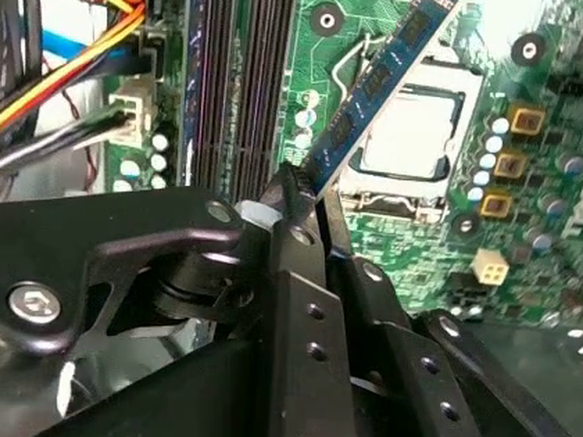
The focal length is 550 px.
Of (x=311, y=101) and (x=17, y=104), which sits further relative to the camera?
(x=311, y=101)

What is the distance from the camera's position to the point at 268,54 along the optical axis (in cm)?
20.4

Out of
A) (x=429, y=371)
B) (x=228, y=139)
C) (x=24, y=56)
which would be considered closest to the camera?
(x=429, y=371)

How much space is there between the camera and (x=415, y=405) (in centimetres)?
8.4

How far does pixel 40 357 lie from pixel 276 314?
37mm

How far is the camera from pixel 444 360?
0.332ft

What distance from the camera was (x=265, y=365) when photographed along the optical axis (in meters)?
0.081

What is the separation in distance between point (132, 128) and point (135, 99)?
11 millimetres

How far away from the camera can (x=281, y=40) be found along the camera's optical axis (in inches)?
7.91

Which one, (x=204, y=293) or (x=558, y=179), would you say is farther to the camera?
(x=558, y=179)

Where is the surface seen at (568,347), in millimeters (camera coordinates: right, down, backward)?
(137, 64, -276)

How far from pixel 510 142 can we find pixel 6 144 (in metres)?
0.186

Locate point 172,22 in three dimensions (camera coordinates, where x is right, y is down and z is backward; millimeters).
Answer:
(-44, -72, -202)

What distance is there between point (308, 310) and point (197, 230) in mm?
29

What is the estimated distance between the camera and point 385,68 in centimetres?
15.6

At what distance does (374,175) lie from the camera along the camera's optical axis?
0.744 feet

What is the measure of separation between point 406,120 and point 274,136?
51 millimetres

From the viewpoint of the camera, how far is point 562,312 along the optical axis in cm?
26.8

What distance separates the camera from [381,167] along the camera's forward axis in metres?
0.224

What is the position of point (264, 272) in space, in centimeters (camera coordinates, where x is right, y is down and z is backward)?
(-0.6, 1.1, -11.1)

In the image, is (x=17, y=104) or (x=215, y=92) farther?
(x=215, y=92)

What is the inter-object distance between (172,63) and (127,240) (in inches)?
5.22

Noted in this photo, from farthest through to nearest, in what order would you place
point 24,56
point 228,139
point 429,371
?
point 228,139
point 24,56
point 429,371
